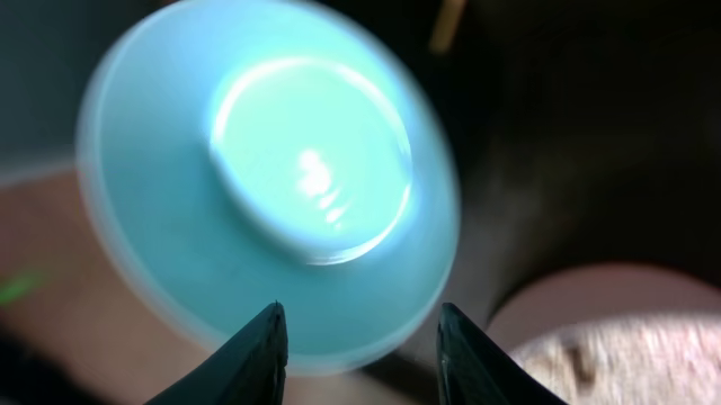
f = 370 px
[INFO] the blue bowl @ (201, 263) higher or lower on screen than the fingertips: higher
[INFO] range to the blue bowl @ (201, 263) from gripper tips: 3.5 in
